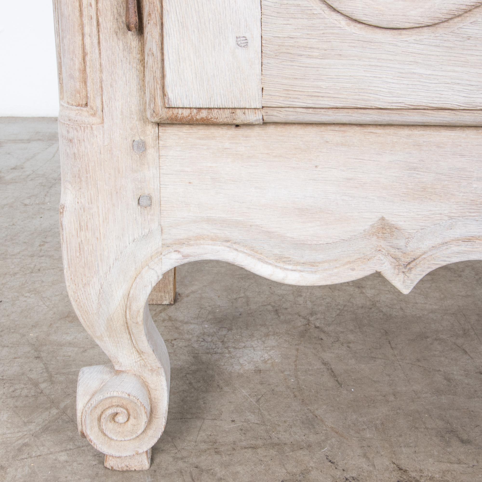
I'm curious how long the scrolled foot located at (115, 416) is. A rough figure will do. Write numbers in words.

Twelve centimetres

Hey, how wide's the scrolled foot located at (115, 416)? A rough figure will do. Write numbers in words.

Eight centimetres

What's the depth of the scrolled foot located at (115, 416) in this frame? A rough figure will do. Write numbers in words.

Ninety-five centimetres

